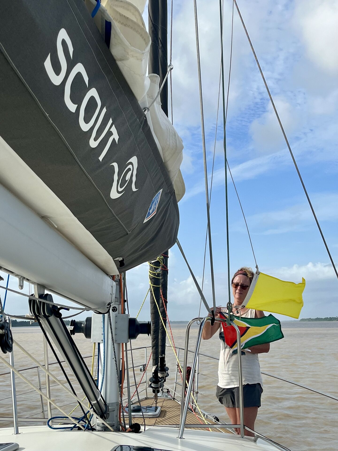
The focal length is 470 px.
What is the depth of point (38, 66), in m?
1.678
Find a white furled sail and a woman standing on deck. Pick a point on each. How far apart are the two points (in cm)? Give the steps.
White furled sail: at (165, 130), depth: about 239.7 cm
Woman standing on deck: at (231, 361), depth: about 321.3 cm
Gap across the image: about 147.9 cm
Depth gap = 321.3 - 239.7 = 81.6 cm
Distance = sqrt(gap across the image^2 + depth gap^2) = sqrt(147.9^2 + 81.6^2) = 168.9 cm
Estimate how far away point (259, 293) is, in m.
3.374
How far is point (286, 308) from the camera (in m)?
3.405
